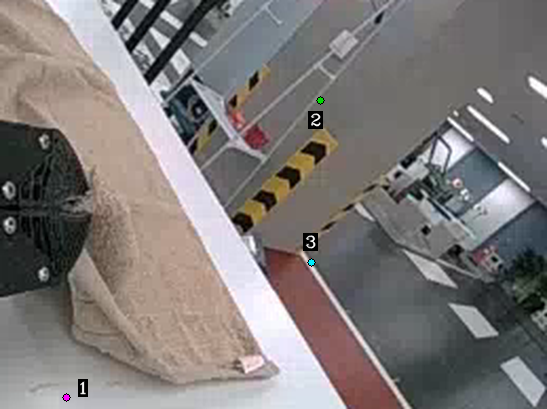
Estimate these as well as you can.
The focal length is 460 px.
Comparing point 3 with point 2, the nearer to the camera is point 2.
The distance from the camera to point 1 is 0.25 m.
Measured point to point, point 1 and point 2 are 2.29 m apart.
